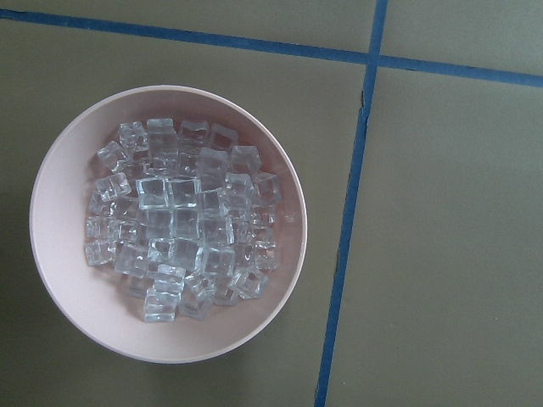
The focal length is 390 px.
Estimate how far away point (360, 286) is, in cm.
37.8
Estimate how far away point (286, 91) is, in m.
0.37
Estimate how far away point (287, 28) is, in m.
0.36
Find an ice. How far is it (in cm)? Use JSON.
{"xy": [112, 186], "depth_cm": 32.7}
